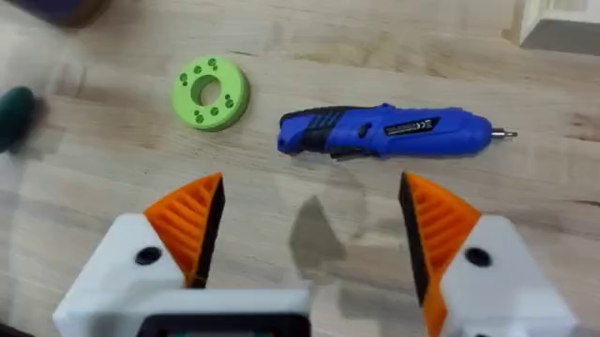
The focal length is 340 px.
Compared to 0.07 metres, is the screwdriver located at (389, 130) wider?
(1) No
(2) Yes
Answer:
1
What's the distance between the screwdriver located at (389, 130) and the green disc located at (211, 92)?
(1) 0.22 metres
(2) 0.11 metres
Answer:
1
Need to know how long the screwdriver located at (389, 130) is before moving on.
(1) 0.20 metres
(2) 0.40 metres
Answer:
1
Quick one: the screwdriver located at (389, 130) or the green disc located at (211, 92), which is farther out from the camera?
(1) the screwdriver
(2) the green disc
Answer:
2
